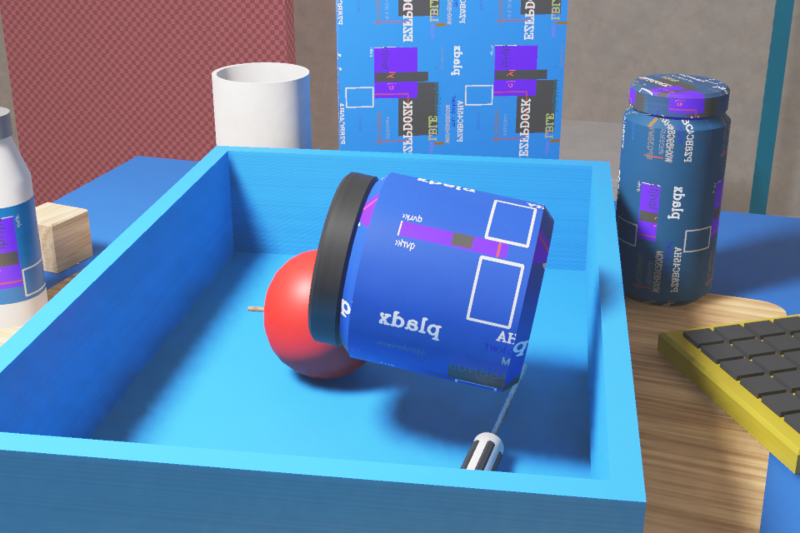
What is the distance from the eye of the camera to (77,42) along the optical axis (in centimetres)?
266.5

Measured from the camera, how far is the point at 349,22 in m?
0.75

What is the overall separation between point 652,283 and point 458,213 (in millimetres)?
233

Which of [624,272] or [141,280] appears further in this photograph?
[624,272]

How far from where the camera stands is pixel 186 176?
0.67 metres

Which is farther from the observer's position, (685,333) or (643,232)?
(643,232)

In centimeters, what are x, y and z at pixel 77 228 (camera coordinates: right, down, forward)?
(-21.6, -2.5, 73.2)

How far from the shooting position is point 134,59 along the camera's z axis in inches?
103.80

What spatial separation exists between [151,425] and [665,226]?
12.53 inches

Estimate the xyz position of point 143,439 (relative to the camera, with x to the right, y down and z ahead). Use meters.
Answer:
(-0.123, 0.083, 0.526)

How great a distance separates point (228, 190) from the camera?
731 mm

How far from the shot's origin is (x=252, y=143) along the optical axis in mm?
776

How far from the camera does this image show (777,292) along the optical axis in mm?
695

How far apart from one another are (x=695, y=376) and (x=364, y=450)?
0.18 meters

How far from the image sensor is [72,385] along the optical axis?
1.652 ft

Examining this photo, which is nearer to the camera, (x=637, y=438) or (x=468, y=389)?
(x=637, y=438)
